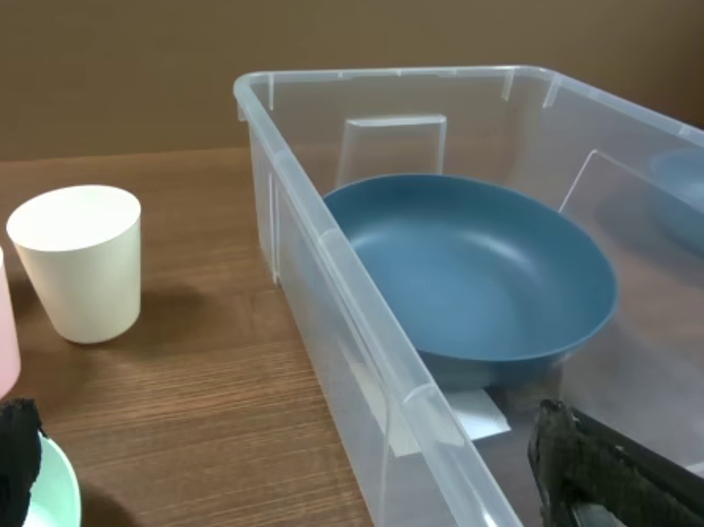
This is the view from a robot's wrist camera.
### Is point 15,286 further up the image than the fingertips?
Yes.

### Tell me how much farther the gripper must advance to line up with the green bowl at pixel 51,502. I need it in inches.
3.2 in along the approach axis.

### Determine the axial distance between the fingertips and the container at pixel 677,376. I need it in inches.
About 7.2 in.

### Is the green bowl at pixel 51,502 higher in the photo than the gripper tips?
No.

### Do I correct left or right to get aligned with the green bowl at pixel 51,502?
Pretty sure it's left.

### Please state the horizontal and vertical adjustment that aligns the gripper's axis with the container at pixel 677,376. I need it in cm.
Go 24.8 cm right and 14.5 cm down.

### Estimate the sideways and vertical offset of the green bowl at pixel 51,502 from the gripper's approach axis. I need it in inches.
Go 4.1 in left and 5.1 in down.

